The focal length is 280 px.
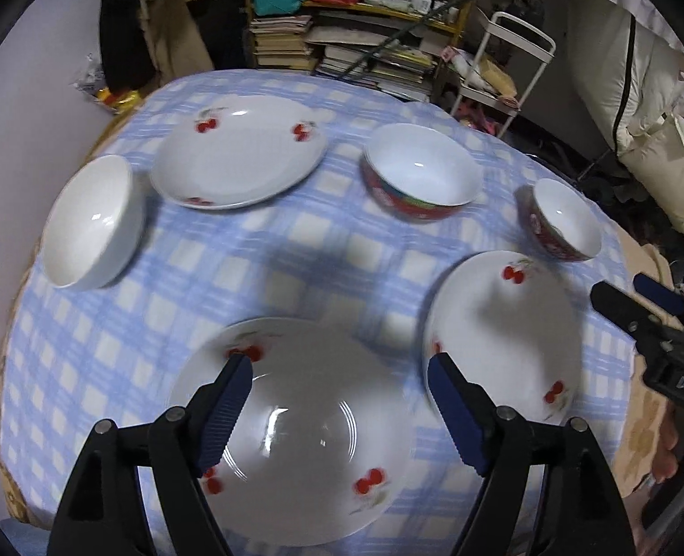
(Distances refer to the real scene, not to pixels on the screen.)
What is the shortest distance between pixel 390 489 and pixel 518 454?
6.50 inches

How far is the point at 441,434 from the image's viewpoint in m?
0.197

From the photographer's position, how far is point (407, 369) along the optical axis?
0.698ft

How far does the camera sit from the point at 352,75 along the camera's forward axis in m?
0.798

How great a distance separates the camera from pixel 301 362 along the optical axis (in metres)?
0.199

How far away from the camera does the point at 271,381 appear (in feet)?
0.641

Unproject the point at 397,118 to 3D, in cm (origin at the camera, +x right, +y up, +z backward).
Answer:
(7.0, 20.4, -30.8)

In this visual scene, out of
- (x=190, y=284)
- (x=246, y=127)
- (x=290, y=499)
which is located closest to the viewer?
(x=290, y=499)

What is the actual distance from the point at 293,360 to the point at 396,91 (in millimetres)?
993

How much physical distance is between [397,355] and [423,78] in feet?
3.268

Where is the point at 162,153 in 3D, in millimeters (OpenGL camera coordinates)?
(-193, 135, -232)

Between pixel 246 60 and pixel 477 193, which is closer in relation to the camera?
pixel 477 193

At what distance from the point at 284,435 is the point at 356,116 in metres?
0.346

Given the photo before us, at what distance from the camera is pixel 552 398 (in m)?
0.199

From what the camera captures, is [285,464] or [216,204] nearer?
[285,464]

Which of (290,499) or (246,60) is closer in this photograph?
(290,499)

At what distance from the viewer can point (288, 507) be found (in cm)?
16.0

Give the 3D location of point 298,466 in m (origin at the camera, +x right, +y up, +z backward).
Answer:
(-0.033, -0.145, -0.177)

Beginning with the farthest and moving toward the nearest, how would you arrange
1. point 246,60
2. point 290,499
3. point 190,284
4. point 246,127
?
point 246,60, point 246,127, point 190,284, point 290,499

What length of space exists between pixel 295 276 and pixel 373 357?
91mm

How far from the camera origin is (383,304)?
226 mm

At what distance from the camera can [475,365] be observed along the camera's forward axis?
22.0cm

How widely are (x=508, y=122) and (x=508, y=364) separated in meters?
0.793
